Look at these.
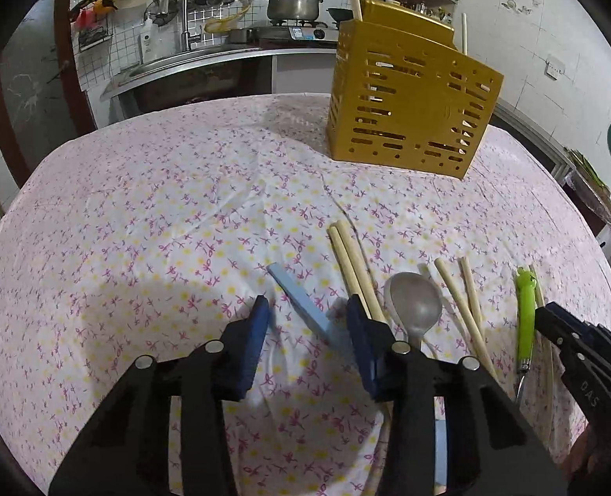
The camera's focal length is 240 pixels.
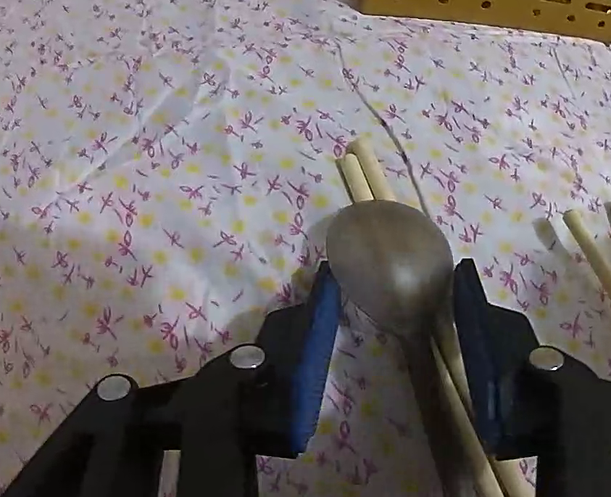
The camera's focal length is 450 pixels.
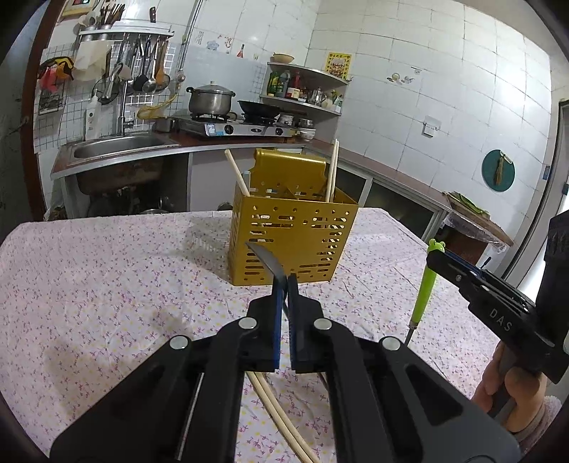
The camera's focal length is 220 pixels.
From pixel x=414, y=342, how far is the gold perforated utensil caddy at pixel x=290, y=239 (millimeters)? About 232 mm
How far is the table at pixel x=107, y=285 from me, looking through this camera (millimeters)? About 209 mm
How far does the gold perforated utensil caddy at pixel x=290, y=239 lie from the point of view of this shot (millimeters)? About 267 mm
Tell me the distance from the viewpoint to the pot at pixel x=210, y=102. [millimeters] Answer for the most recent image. About 982 mm
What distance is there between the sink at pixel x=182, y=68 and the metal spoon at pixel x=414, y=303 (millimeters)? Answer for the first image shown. About 825 mm
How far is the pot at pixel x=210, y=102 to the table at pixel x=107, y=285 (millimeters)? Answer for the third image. About 1078 mm
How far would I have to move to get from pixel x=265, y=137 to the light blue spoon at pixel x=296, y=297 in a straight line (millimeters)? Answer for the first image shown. About 171 mm
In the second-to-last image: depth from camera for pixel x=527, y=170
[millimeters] About 148 mm
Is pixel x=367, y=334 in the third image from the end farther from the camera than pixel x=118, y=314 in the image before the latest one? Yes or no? No
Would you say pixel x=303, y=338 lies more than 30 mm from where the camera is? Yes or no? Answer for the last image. Yes
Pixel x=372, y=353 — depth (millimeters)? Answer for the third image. About 61 mm
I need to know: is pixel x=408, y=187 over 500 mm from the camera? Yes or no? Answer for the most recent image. Yes
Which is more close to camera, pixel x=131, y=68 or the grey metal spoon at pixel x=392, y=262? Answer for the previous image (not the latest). The grey metal spoon at pixel x=392, y=262
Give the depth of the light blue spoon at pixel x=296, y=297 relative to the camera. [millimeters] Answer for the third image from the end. About 127 mm
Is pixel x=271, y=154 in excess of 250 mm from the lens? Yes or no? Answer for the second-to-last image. No
